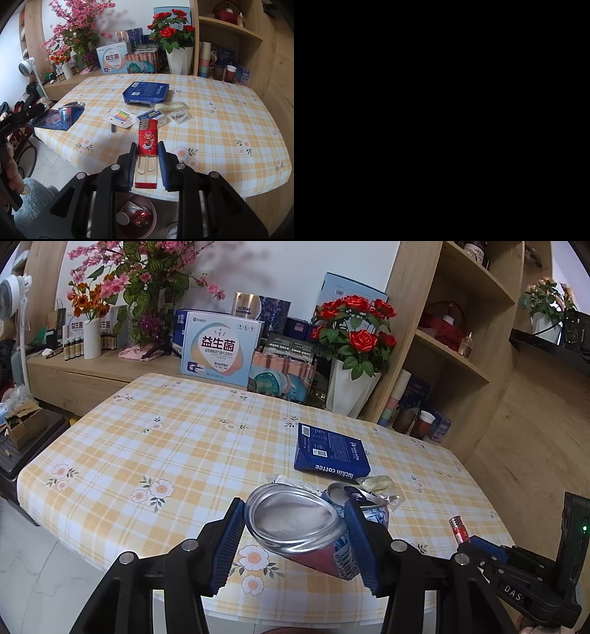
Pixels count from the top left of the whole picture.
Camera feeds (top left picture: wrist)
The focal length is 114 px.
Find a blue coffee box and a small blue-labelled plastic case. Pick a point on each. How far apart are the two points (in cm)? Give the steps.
Blue coffee box: at (146, 91), depth: about 40.3 cm
Small blue-labelled plastic case: at (152, 115), depth: about 32.1 cm
Gap in the image plane: about 9.0 cm
Depth gap = 40.3 - 32.1 = 8.2 cm
Straight-line distance = sqrt(gap in the image plane^2 + depth gap^2) = sqrt(9.0^2 + 8.2^2) = 12.2 cm
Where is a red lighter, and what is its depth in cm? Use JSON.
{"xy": [147, 147], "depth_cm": 12.2}
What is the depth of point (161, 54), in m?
0.717
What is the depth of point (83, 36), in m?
0.735
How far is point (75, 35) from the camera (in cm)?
71.6
